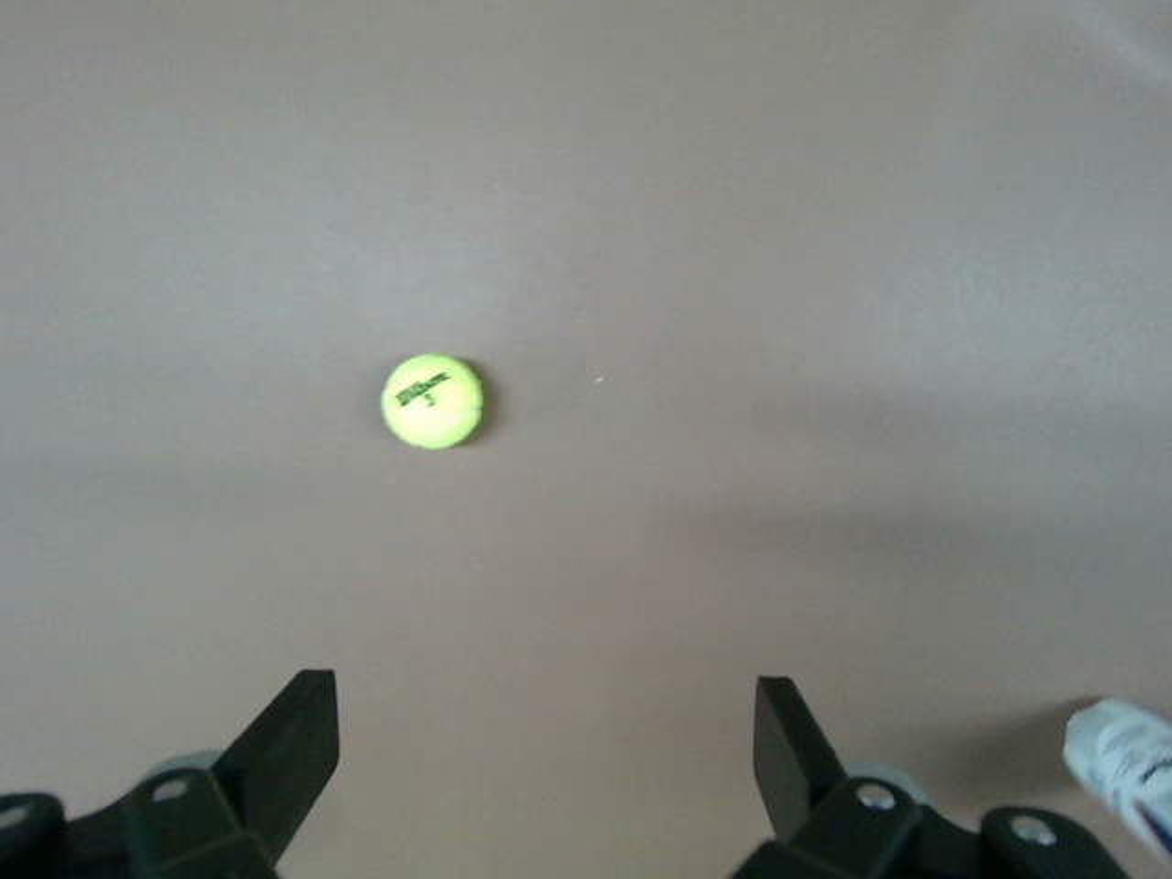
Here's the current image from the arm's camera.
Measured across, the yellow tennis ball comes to 0.071 m.
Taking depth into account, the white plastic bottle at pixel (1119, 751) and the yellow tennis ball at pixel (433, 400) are 0.556 m apart.
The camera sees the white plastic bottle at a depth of 0.512 m.
